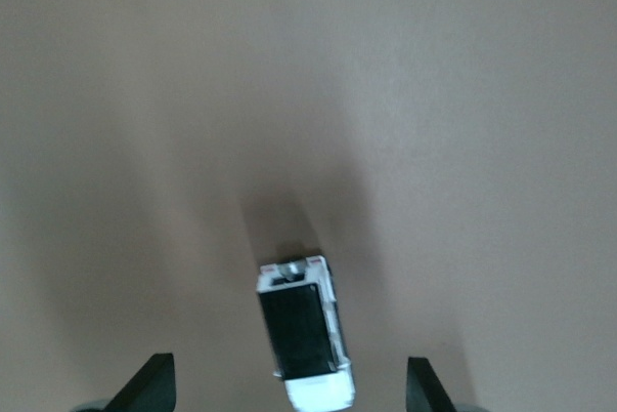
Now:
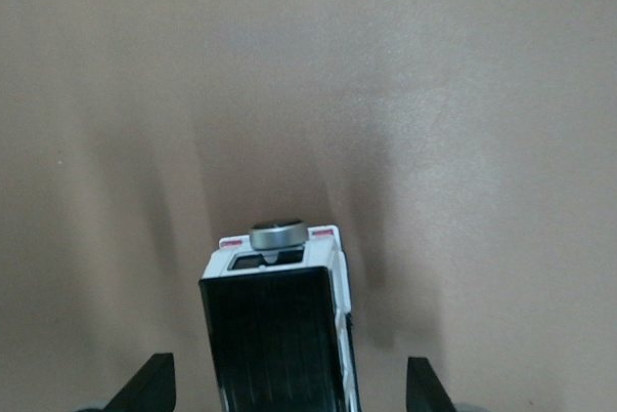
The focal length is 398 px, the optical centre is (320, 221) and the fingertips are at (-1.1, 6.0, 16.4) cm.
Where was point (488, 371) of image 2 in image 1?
[418, 323]
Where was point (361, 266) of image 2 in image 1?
[339, 258]
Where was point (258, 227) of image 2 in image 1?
[281, 259]
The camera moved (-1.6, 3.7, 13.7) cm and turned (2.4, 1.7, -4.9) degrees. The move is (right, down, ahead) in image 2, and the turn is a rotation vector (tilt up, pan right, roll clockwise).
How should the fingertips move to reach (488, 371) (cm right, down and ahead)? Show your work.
In image 1: (418, 323)
Lens distortion: small
Corrected for the turn = (418, 323) rotated by (-2.4, -1.7, 4.9) degrees = (397, 348)
Disparity in x = 397 − 488 = -91 px
Pixels from centre = 397 − 320 = 77 px
Depth = (focal length × move right − pixels from centre × move ahead) / disparity = (398 × (-1.6) − 77 × 13.7) / (-91) = (-636.8 − 1054.9) / (-91) = -1691.7 / (-91) = 18.6 cm
Right of the camera = (x − centre x) × depth / focal length = (488 − 320) × 18.6 / 398 = 7.9 cm
Down from the camera = (y − centre y) × depth / focal length = (371 − 221) × 18.6 / 398 = 7.0 cm
Offset = (right, down, depth) − fingertips = (7.9, 7.0, 18.6) − (-1.1, 6.0, 16.4) = (9.0, 1.0, 2.2) cm
Is that point where the fingertips would close? no
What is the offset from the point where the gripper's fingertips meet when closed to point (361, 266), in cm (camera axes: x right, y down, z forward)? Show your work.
In image 1: (339, 258)
Lens distortion: small
Corrected for the turn = (339, 258) rotated by (-2.4, -1.7, 4.9) degrees = (323, 276)
Disparity in x = 323 − 361 = -38 px
Pixels from centre = 323 − 320 = 3 px
Depth = (focal length × move right − pixels from centre × move ahead) / disparity = (398 × (-1.6) − 3 × 13.7) / (-38) = (-636.8 − 41.1) / (-38) = -677.9 / (-38) = 17.8 cm
Right of the camera = (x − centre x) × depth / focal length = (361 − 320) × 17.8 / 398 = 1.8 cm
Down from the camera = (y − centre y) × depth / focal length = (266 − 221) × 17.8 / 398 = 2.0 cm
Offset = (right, down, depth) − fingertips = (1.8, 2.0, 17.8) − (-1.1, 6.0, 16.4) = (2.9, -4.0, 1.4) cm
Is that point where the fingertips would close? no
